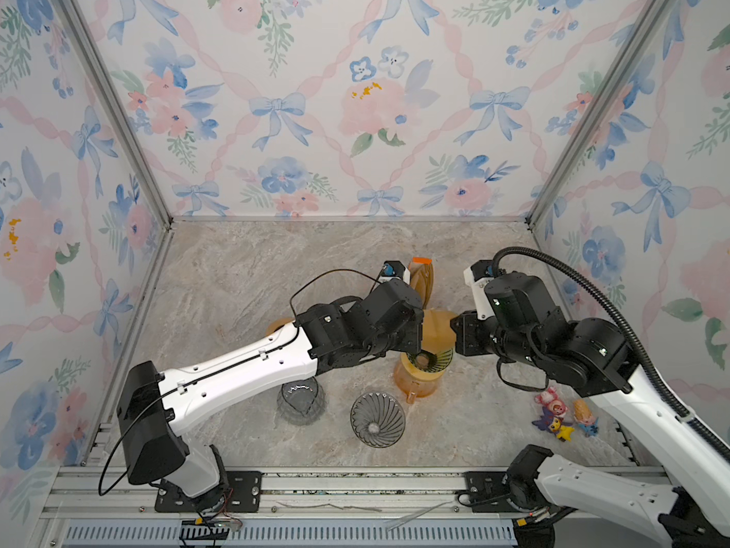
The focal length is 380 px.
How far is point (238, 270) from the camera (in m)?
1.11
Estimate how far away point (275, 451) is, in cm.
80.8
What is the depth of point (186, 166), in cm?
113.2
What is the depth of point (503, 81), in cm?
94.8
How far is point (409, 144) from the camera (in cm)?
108.7
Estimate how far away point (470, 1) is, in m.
0.83
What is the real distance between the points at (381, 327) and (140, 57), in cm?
84.5
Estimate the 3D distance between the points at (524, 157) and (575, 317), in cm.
47.4
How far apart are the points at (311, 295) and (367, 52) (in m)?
0.62
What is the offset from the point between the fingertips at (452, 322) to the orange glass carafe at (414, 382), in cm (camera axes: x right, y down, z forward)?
-4.0, 15.4, 13.4
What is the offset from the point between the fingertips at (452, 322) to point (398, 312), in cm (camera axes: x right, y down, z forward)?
-13.2, -4.2, -18.2
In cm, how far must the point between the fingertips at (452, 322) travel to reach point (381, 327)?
22.9
